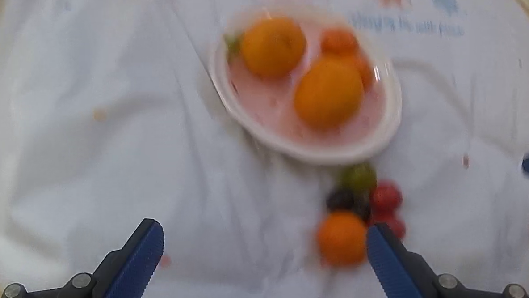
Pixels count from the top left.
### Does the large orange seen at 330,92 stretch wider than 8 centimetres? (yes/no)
no

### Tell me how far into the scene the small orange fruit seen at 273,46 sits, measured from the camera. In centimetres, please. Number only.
22.7

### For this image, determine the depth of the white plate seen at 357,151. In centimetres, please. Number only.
22.4

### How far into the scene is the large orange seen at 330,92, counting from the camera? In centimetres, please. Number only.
21.3

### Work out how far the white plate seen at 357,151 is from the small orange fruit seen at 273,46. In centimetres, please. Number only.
11.5

